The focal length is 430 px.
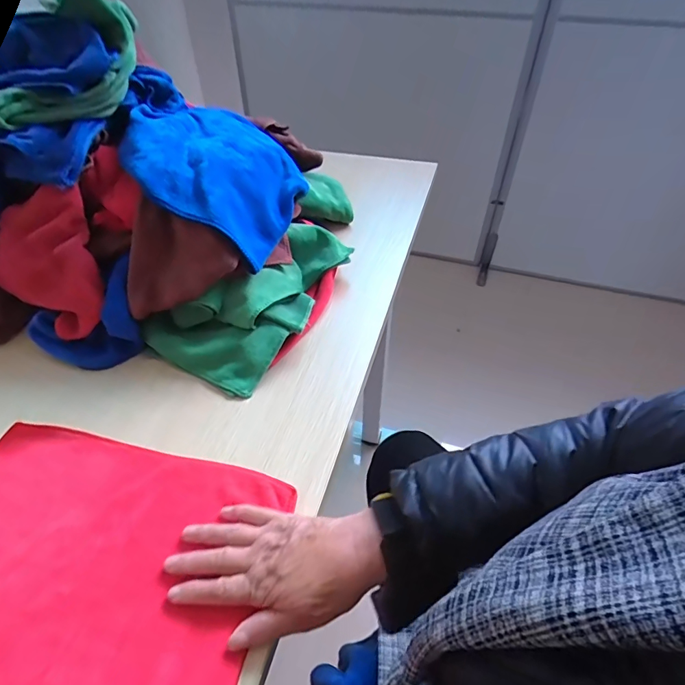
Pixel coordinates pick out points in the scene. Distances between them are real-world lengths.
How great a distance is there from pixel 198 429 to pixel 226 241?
0.225m

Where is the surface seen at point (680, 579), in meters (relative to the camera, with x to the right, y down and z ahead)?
(0.112, 0.079, 0.145)

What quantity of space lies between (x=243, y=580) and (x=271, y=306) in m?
0.320

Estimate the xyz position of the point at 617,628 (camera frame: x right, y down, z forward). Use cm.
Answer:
(9.3, 9.7, 14.8)

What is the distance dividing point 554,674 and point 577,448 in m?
0.189

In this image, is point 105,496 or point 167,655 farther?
point 105,496

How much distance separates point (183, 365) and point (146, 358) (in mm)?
61

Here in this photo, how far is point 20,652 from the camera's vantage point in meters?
0.330

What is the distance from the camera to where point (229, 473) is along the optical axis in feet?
1.421

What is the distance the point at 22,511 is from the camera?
0.412 metres

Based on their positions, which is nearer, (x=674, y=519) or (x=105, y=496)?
(x=674, y=519)

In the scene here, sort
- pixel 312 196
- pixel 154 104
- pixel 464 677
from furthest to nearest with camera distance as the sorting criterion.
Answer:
pixel 312 196, pixel 154 104, pixel 464 677

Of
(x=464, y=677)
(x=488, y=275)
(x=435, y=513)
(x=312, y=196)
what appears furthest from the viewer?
(x=488, y=275)

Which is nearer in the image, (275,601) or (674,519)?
(674,519)

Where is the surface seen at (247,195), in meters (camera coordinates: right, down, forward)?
(-0.128, -0.198, 0.584)

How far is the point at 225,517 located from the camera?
0.399 meters

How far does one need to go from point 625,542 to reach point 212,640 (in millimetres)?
303

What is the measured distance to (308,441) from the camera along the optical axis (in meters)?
0.468

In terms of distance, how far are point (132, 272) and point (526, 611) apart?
1.706ft

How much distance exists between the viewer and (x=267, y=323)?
542 mm

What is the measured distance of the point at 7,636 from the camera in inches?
13.28

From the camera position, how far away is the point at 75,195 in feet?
1.797

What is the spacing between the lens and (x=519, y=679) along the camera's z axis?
7.11 inches
